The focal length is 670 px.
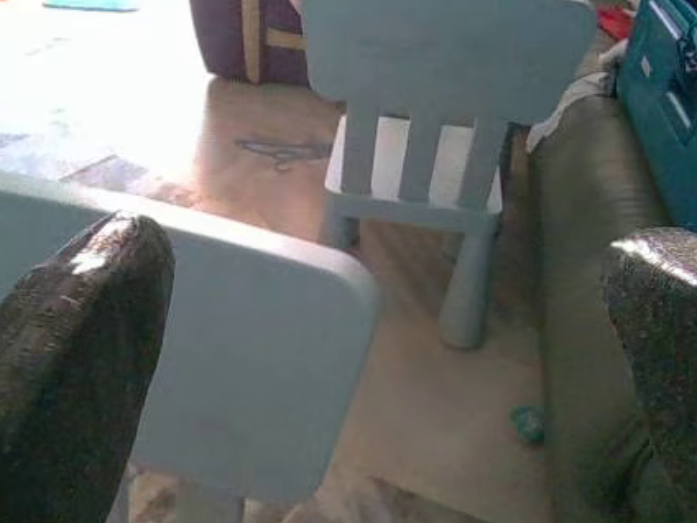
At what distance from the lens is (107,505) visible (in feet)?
0.269

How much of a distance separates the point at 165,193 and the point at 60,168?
283 mm

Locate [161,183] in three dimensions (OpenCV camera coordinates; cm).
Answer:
(-44.1, -18.7, 155.6)

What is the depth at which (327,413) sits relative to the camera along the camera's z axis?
0.422 metres

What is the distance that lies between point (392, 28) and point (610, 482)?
58.8 centimetres

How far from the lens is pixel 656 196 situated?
81.8cm

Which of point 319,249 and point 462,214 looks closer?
point 319,249

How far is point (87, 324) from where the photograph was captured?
0.231 feet

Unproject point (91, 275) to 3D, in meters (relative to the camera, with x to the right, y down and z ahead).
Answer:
(-0.029, 0.001, 0.075)

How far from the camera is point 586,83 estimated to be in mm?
1117

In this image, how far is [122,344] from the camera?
81 millimetres

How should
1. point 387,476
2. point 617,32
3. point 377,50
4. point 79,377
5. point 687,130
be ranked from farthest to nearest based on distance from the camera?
point 617,32
point 387,476
point 377,50
point 687,130
point 79,377

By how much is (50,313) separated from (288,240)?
1.090 feet

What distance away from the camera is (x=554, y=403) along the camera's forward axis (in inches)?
31.31

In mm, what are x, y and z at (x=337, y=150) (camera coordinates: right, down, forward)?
(-17, -187, 1098)

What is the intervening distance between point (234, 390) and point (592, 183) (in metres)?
0.648

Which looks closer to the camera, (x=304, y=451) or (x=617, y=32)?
(x=304, y=451)

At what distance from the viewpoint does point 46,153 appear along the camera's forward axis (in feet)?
5.326

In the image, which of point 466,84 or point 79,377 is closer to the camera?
point 79,377

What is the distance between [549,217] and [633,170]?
0.470 feet

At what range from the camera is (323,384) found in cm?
41.2

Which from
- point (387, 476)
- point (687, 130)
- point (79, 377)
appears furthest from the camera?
point (387, 476)

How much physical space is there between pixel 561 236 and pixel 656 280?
0.862 meters
